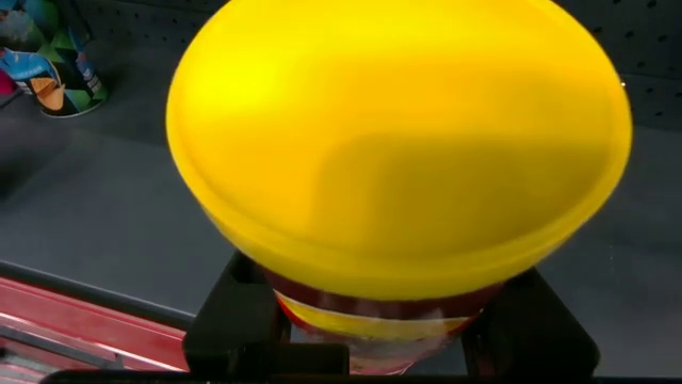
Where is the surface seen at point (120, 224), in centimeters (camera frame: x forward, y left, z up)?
(27.2, 17.2, -2.3)

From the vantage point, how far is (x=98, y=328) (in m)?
0.245

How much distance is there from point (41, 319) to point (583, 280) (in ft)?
1.286

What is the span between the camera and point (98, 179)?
0.981ft

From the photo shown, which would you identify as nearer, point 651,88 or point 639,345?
point 639,345

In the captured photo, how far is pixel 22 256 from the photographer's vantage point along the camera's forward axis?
0.832ft

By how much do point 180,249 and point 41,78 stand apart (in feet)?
0.709

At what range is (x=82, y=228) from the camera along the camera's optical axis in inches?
10.58

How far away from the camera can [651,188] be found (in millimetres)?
306

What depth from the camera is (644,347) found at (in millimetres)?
226

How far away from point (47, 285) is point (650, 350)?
15.84 inches

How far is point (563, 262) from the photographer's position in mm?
260

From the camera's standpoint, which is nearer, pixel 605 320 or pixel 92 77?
pixel 605 320

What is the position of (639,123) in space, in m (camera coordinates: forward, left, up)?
(0.356, -0.302, 0.073)

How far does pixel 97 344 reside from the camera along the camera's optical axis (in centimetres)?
25.1

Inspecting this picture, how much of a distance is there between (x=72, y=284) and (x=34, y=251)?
1.86 inches

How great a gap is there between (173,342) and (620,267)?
0.323m

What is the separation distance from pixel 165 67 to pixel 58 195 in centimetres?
18.5

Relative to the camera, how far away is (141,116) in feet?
1.142

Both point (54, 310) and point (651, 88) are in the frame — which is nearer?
point (54, 310)

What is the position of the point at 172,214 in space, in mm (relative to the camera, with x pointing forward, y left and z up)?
(278, 135, -16)
